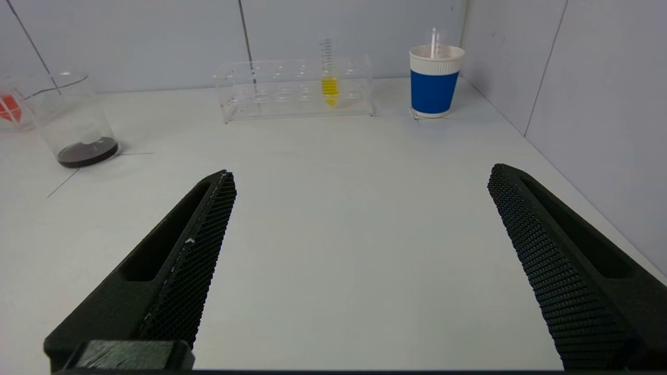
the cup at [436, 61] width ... 63 mm
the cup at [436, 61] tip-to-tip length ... 107 mm
